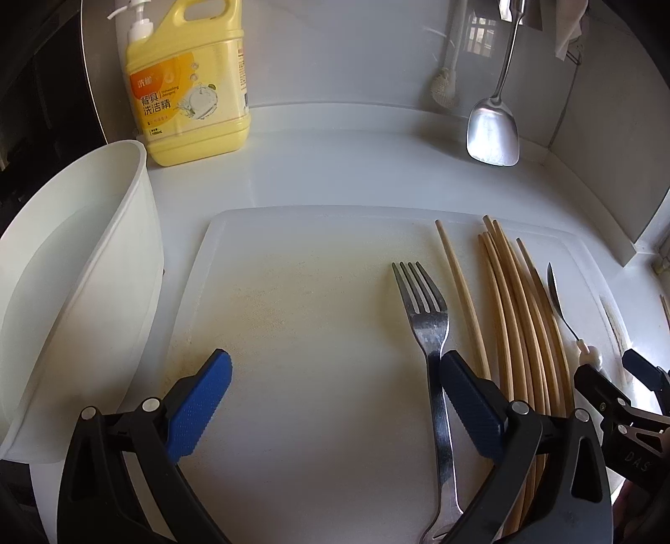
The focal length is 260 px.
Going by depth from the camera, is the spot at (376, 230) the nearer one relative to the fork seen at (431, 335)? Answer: No
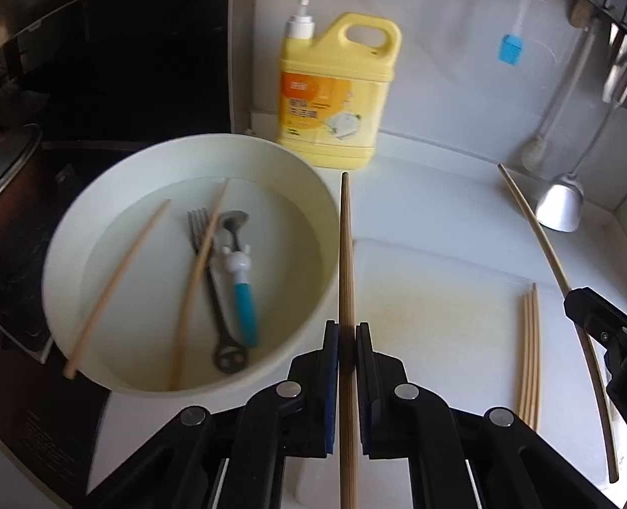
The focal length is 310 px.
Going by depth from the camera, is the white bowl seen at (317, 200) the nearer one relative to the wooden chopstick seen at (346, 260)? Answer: No
